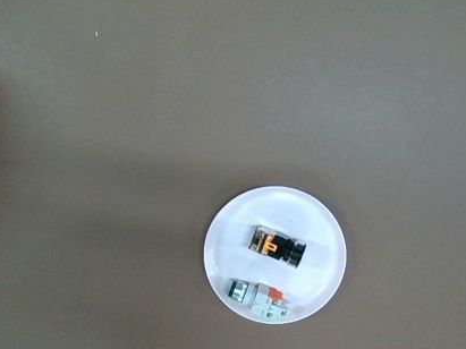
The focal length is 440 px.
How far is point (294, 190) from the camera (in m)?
0.560
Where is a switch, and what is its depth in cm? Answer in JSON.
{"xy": [277, 247], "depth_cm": 55.2}
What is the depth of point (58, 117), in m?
0.561
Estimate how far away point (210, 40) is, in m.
0.538
